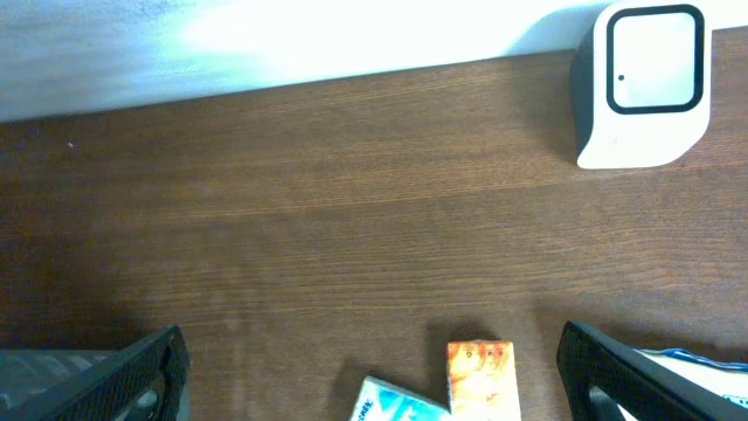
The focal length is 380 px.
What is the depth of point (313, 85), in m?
0.431
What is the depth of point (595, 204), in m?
0.359
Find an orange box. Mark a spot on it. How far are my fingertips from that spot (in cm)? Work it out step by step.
Where the fingertips would meet: at (371, 345), depth ≈ 9.5 cm
Orange box: at (484, 397), depth ≈ 29.9 cm
Ahead = object depth - fingertip depth = 29.9 - 9.5 = 20.4 cm
Right of the fingertips ≈ 8.7 cm
Down from the fingertips ≈ 11.4 cm
Distance = √(ahead² + right² + down²) = √(20.4² + 8.7² + 11.4²) = 24.9 cm
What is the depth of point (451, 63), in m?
0.418
